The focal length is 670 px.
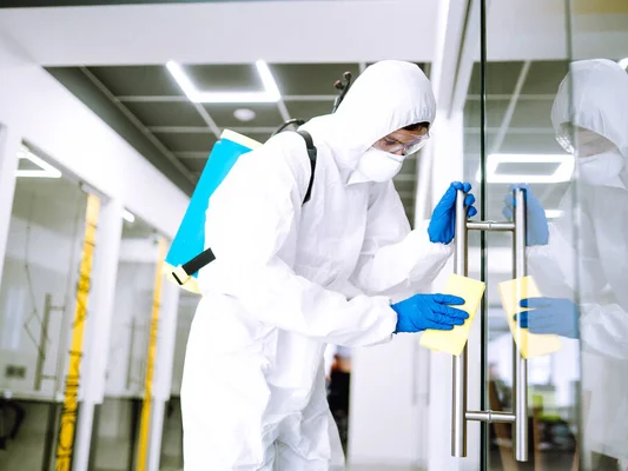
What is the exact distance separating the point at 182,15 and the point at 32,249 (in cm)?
182

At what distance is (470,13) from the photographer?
2217 mm

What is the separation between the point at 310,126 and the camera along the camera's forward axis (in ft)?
6.28

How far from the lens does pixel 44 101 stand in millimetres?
4143

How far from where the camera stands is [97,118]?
16.2 feet

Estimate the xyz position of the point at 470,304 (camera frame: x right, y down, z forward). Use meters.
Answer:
(0.30, 0.13, 1.27)

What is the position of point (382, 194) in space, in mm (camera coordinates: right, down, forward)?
(207, -123, 2025)

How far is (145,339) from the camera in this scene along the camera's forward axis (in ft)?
20.0

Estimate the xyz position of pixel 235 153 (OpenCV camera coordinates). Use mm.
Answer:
(-253, -262, 2131)

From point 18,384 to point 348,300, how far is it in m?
3.17

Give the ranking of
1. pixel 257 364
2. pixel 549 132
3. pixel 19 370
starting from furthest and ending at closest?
pixel 19 370, pixel 257 364, pixel 549 132

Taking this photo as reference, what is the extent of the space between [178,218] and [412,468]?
536 centimetres

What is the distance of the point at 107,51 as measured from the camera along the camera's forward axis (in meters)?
3.68

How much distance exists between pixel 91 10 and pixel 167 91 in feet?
5.56

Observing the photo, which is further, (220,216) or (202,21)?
(202,21)

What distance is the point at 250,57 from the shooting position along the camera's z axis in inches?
145

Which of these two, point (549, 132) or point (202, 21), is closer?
point (549, 132)

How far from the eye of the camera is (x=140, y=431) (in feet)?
20.0

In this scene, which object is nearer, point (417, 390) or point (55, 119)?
point (55, 119)

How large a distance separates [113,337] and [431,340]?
457 centimetres

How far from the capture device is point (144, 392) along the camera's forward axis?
241 inches

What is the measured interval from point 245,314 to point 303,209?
0.32 meters

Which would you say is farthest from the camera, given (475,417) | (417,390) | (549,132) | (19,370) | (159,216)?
(417,390)
